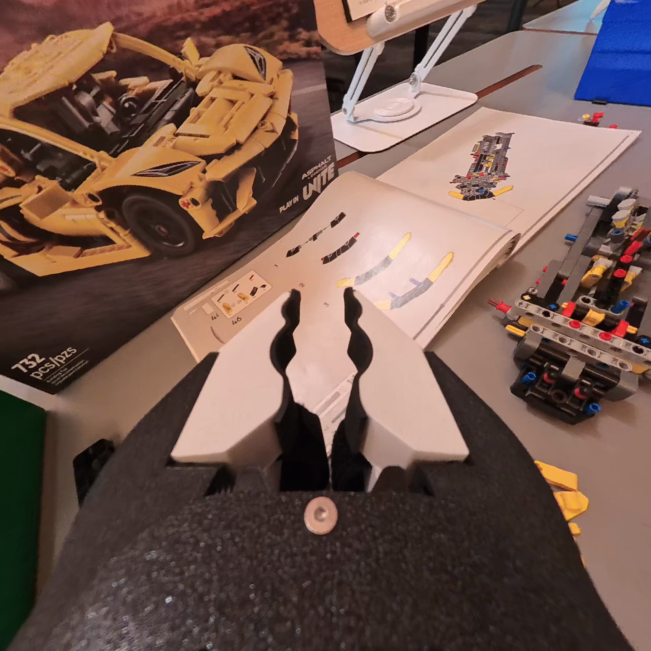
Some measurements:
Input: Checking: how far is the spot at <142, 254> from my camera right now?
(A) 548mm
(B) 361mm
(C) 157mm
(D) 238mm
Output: D
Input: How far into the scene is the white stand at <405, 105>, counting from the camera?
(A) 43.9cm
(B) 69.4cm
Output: A
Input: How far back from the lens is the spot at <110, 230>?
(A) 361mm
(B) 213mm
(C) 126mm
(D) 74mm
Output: B
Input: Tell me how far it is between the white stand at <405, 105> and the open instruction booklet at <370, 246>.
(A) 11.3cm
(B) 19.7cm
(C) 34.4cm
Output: C
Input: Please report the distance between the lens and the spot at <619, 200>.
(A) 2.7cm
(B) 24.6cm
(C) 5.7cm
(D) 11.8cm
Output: B
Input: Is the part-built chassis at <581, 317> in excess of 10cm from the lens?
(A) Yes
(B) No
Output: A
